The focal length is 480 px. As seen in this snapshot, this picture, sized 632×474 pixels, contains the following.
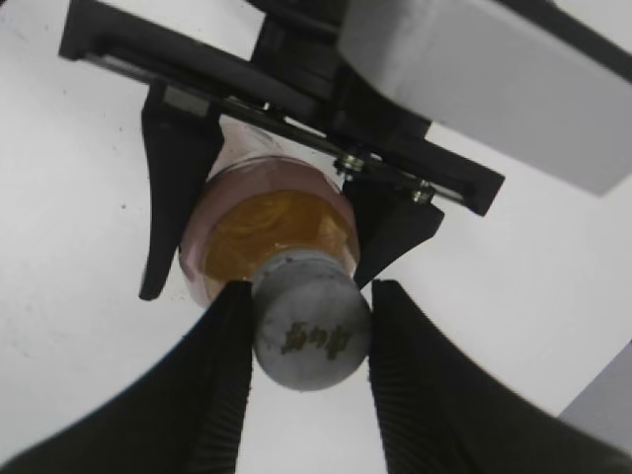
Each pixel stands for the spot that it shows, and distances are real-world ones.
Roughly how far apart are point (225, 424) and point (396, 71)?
67 mm

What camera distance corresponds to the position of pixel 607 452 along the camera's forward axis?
58mm

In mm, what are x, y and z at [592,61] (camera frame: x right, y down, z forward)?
(46, -26, 81)

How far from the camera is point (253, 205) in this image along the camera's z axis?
0.455ft

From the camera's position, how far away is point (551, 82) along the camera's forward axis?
0.271 feet

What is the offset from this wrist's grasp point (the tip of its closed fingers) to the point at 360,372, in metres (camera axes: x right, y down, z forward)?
(0.035, 0.098, 0.267)

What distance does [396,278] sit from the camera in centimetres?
37.2

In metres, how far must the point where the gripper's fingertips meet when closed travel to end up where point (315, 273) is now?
0.019

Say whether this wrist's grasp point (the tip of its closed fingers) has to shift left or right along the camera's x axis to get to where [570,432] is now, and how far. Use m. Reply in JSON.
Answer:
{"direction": "right", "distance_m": 0.034}

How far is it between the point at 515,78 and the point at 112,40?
104mm

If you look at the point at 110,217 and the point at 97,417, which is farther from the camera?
the point at 110,217

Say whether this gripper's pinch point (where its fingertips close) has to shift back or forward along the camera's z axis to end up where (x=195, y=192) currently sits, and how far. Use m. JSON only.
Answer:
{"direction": "forward", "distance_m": 0.021}

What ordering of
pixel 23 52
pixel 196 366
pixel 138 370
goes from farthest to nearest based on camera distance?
pixel 138 370
pixel 23 52
pixel 196 366

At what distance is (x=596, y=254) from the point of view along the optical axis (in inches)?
16.70

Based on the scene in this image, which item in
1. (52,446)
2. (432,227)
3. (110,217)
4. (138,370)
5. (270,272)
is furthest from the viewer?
(138,370)

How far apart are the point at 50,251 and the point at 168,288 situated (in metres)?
0.073

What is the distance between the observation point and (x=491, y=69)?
0.262ft

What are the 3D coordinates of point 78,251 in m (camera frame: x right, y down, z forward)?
(-0.147, 0.020, 0.299)

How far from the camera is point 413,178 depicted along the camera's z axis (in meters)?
0.168

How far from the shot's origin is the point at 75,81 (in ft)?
0.907

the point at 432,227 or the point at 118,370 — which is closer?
the point at 432,227

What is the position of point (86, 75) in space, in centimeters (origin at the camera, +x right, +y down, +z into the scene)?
(-13.2, -8.1, 27.7)

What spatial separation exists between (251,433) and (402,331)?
320mm

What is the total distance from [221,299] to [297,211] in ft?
0.138

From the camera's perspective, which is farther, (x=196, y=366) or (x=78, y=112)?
(x=78, y=112)

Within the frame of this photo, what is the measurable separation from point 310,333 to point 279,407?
0.968 feet

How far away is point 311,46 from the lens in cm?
12.8
